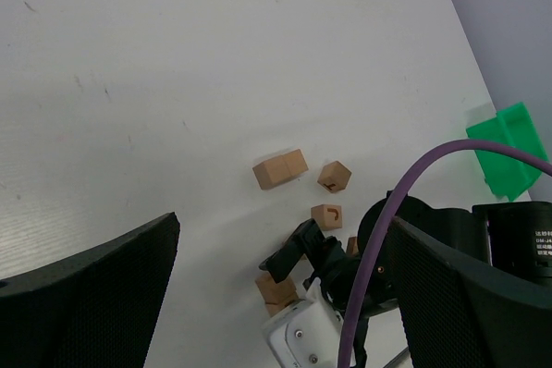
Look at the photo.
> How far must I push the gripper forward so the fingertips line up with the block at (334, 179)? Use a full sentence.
The remaining forward travel before the fingers are even with the block at (334, 179) is 22.7 centimetres.
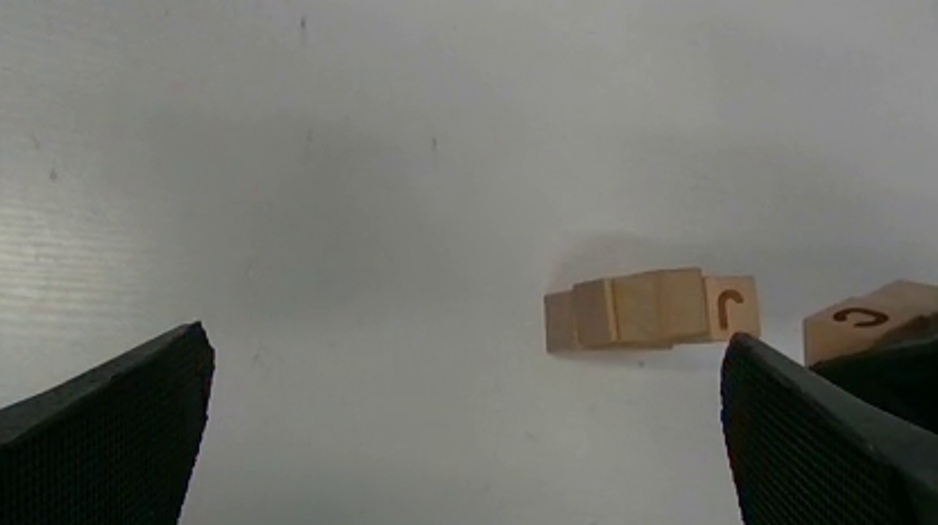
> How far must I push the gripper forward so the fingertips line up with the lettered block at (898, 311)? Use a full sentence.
The remaining forward travel before the fingers are even with the lettered block at (898, 311) is 10.4 centimetres.
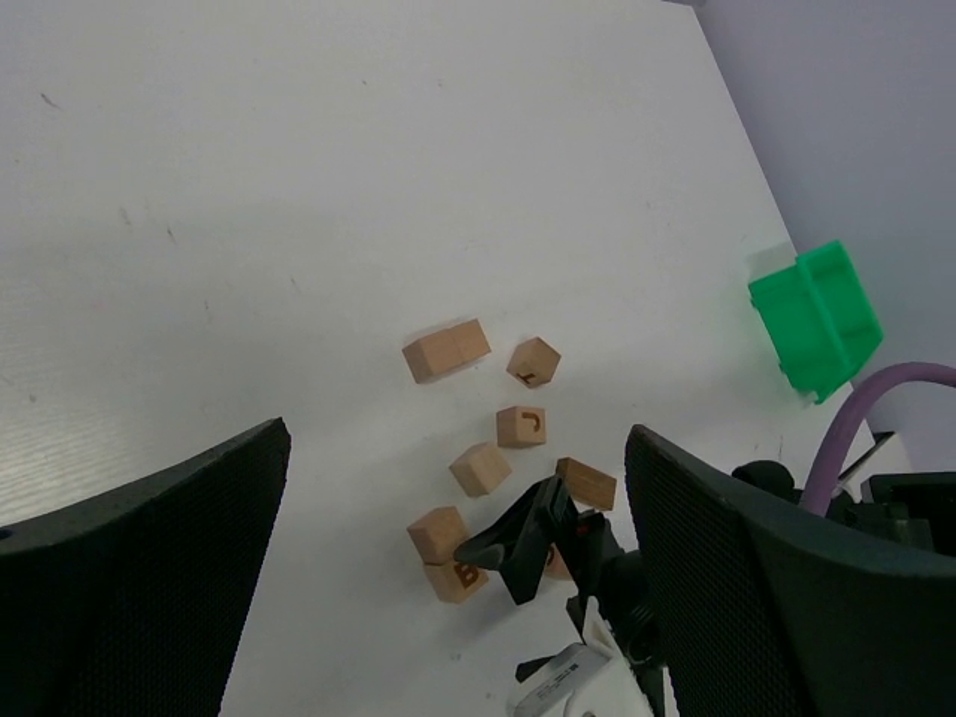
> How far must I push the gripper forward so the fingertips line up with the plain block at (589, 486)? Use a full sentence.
The remaining forward travel before the fingers are even with the plain block at (589, 486) is 16.2 centimetres.
